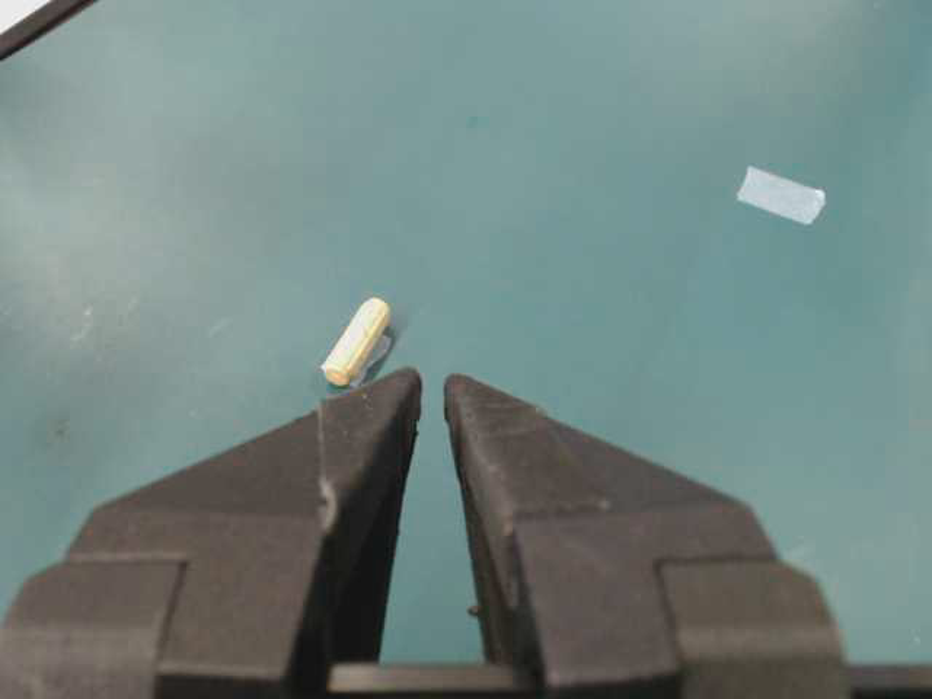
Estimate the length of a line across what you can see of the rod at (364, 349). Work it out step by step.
Real span ≈ 1.3 cm
Edges: (341, 334), (383, 361)
Span in the image = sqrt((383 - 341)^2 + (361 - 334)^2) = 50 px
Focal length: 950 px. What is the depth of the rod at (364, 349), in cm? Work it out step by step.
Distance from the camera = focal length * real span / span in the image = 950 * 1.3 / 50 = 24.7 cm
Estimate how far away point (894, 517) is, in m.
0.238
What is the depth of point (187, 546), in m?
0.083
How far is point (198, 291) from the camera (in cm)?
23.7
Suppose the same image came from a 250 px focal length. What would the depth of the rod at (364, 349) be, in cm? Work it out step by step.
Distance from the camera = focal length * real span / span in the image = 250 * 1.3 / 50 = 6.5 cm
